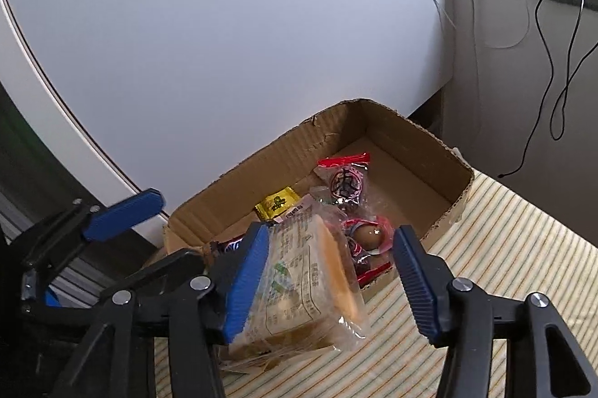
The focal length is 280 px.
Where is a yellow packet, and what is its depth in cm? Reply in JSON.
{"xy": [277, 204], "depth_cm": 29.1}
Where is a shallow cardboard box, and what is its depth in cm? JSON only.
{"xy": [399, 131], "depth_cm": 28.1}
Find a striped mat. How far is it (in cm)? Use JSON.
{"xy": [530, 280], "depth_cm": 18.2}
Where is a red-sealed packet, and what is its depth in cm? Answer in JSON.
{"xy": [347, 179], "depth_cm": 26.0}
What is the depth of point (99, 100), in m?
0.19
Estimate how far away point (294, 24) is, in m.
0.29
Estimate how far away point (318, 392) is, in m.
0.17
